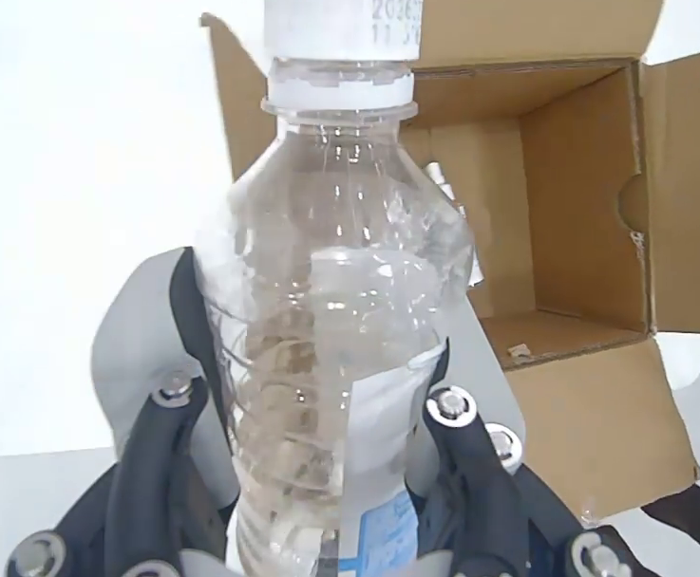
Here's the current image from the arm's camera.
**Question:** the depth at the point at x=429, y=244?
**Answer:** 9.6 centimeters.

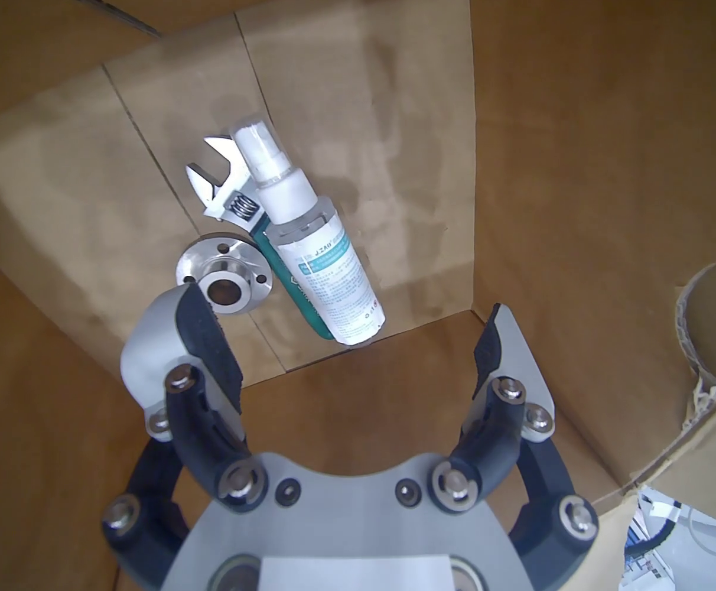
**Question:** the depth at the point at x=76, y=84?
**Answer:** 11.3 centimeters.

